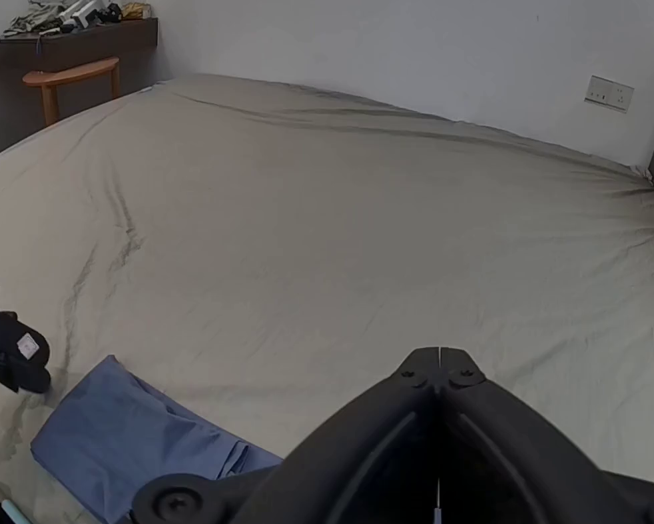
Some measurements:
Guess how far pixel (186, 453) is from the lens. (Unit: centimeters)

37.5 cm

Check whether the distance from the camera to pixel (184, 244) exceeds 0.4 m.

Yes

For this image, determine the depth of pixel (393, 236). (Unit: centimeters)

69.4 cm

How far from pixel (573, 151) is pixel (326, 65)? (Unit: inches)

39.7 in

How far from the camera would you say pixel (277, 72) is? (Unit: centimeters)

142.7 cm

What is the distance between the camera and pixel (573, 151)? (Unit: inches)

44.0 in

